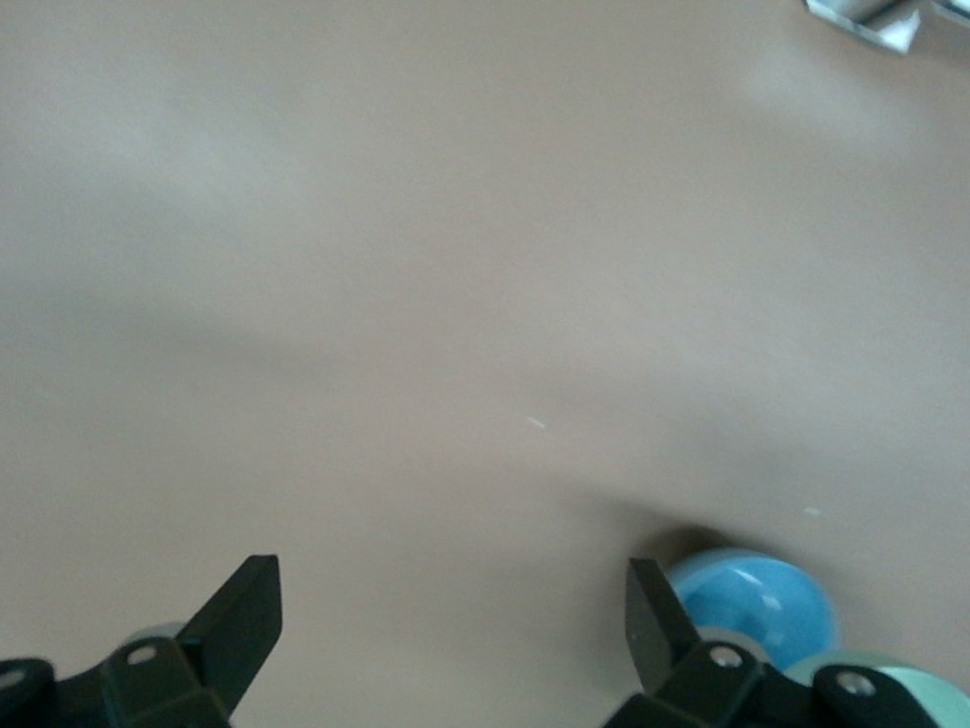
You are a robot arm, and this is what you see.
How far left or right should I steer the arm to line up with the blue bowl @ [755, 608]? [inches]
That's 8.5 in right.
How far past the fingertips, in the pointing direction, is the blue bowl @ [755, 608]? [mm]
Looks like 274 mm.
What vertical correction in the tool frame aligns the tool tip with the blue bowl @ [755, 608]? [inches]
You'd move 5.8 in down.
